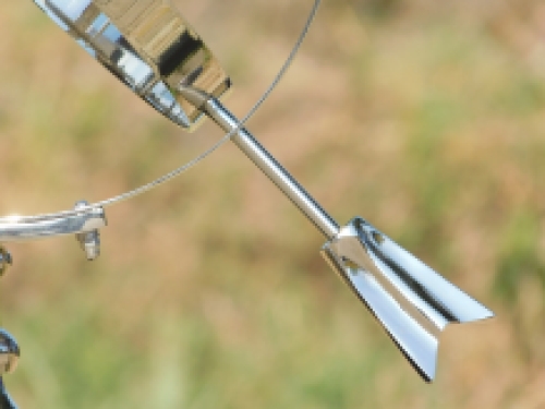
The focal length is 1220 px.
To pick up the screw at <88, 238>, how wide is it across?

0.3 inches

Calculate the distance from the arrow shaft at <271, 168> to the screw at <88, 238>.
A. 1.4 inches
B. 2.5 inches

B

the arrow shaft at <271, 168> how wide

0.2 inches

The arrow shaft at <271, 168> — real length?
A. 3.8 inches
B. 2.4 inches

B

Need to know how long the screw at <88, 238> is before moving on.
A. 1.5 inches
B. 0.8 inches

B

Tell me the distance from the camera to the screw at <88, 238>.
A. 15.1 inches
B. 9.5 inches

A

